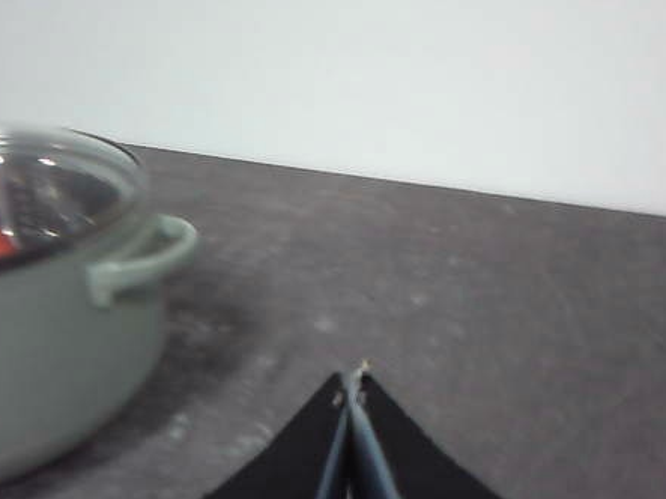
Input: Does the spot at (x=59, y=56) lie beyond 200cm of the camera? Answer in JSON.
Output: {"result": false}
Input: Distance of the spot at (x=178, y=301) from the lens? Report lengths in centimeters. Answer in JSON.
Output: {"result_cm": 54.9}
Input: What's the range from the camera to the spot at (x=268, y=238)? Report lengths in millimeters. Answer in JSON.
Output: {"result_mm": 663}
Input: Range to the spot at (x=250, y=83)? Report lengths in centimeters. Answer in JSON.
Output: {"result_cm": 82.4}
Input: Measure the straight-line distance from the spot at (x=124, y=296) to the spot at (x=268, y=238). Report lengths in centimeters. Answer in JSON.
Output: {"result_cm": 30.2}
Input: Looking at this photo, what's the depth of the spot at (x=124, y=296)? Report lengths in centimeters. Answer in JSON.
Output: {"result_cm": 36.7}
